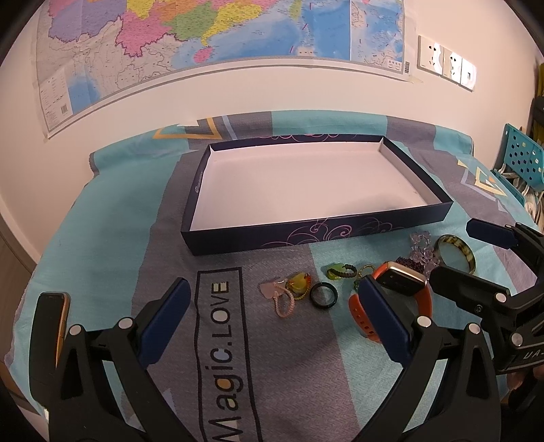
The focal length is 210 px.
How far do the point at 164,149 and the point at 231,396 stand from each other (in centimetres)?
42.3

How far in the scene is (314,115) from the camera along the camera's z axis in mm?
369

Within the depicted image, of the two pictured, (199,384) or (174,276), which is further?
(174,276)

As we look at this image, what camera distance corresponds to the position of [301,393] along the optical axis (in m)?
0.100

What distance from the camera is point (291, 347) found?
0.412 ft

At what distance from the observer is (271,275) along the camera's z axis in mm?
171

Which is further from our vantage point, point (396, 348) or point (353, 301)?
point (353, 301)

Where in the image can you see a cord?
[280,297]

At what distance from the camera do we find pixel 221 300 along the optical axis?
15.4 centimetres

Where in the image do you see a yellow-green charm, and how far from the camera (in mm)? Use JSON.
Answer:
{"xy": [299, 284], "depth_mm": 154}

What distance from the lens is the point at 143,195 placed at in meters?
0.264

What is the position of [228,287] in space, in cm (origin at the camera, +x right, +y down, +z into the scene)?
(-3.7, 5.6, 16.3)

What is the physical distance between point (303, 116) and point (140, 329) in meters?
0.405

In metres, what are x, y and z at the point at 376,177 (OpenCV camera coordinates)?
(0.145, -0.059, 0.269)

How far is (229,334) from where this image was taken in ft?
0.438

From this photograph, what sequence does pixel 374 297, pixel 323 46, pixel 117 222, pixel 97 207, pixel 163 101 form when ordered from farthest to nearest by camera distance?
1. pixel 163 101
2. pixel 323 46
3. pixel 97 207
4. pixel 117 222
5. pixel 374 297

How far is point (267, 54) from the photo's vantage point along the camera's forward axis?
293 mm

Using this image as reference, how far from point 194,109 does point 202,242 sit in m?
0.306

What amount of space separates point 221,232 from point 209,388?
122 millimetres

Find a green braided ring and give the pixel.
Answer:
(340, 271)

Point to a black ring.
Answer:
(324, 296)
